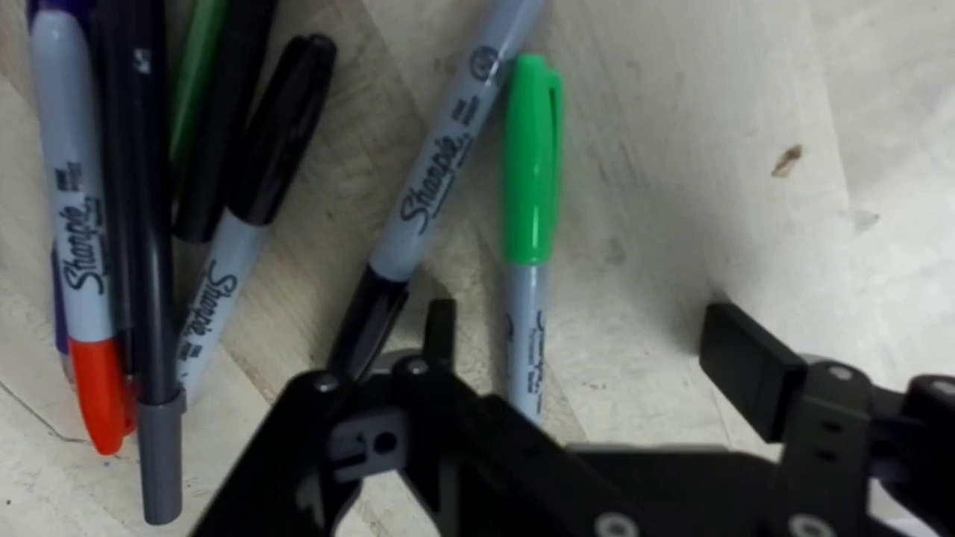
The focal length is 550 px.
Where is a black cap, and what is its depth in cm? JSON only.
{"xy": [372, 321], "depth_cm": 15.4}
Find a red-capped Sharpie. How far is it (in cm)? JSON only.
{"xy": [74, 224], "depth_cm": 13.7}
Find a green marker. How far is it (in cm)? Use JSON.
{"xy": [531, 163], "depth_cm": 13.0}
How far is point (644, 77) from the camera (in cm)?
13.2
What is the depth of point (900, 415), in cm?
11.2
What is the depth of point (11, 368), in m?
0.185
